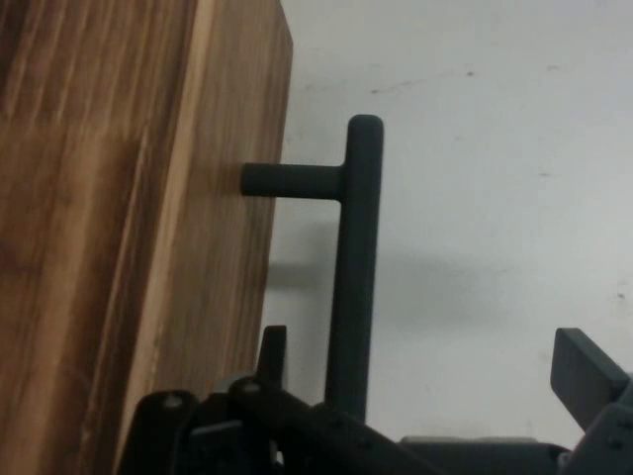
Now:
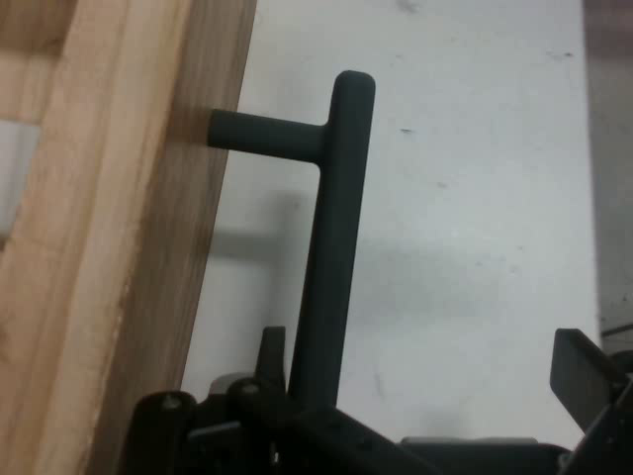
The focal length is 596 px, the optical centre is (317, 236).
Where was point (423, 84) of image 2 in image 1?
out of view
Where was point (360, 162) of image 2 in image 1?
moved
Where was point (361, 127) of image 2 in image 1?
moved
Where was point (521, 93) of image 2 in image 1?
out of view
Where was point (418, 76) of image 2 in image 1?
out of view
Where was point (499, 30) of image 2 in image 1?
out of view
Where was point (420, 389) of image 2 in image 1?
out of view
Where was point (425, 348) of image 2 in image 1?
out of view
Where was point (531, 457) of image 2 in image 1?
on the gripper
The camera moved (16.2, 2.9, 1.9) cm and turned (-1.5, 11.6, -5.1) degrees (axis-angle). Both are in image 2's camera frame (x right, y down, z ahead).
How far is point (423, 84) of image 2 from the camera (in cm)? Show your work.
In image 1: out of view, so can't triangulate
Depth ≈ 30.3 cm
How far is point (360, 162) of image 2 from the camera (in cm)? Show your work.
In image 1: it moved, so can't triangulate
Depth ≈ 18.1 cm
